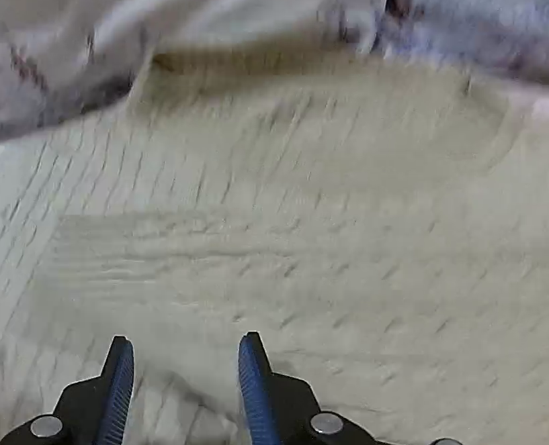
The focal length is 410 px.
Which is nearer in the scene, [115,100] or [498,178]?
[498,178]

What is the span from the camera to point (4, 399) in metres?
0.154

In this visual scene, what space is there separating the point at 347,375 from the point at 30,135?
29.6cm

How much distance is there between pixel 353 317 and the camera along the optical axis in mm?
158

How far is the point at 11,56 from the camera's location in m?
0.240

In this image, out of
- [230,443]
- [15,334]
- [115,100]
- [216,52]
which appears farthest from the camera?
[115,100]

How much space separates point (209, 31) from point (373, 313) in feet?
0.584

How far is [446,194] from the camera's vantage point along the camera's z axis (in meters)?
0.185

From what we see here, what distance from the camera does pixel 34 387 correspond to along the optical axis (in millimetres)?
158

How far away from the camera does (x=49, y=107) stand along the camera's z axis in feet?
0.947

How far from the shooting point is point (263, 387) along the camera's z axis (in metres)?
0.095

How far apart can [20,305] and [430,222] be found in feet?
0.692

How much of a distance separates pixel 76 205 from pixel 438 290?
201 mm

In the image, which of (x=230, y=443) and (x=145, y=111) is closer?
(x=230, y=443)

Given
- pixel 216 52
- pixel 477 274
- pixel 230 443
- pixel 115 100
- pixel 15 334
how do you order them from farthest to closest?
pixel 115 100 > pixel 216 52 > pixel 15 334 > pixel 477 274 > pixel 230 443

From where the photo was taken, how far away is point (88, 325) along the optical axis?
0.574ft

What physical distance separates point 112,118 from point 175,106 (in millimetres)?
55

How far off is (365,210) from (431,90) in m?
0.095

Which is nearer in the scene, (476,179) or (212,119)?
(476,179)

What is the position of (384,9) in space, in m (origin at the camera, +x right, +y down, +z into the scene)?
(0.077, -0.136, 0.236)

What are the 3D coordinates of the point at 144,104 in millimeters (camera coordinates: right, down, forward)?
(-82, -78, 251)

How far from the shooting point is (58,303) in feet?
0.610

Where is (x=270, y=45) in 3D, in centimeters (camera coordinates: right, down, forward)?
(0.1, -10.3, 22.6)
